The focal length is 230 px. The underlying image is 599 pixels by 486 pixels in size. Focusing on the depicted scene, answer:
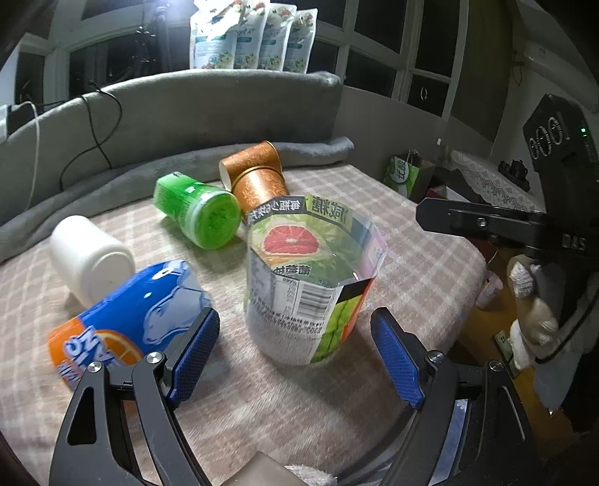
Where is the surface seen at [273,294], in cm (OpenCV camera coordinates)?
(-1.1, 2.3, 11.2)

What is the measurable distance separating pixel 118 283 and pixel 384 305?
25.1 cm

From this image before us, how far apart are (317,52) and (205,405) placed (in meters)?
1.588

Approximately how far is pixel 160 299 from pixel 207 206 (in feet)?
0.380

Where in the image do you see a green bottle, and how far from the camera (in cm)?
(198,213), 20.6 cm

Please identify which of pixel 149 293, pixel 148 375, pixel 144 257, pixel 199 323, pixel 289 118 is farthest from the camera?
pixel 289 118

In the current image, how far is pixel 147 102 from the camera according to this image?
10.08 inches

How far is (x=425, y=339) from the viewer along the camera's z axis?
7.19 inches

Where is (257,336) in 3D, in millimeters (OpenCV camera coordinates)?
(-26, 60, 148)

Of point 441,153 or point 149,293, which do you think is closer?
point 149,293

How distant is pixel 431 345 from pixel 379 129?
62.0 cm

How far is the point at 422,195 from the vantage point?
758 millimetres

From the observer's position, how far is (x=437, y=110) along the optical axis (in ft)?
4.483

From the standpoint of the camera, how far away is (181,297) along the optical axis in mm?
128

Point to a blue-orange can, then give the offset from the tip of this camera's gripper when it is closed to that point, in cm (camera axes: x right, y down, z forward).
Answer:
[127, 318], offset (-9.9, 0.6, -2.5)

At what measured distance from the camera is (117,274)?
0.509 ft

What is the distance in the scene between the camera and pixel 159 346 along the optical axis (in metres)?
0.113

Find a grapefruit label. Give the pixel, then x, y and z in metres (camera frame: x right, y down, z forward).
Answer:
(311, 284), at (0.007, 0.016, 0.100)

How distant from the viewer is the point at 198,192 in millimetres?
219

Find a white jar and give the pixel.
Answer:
(90, 258)

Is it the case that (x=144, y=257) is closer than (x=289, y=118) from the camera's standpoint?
Yes
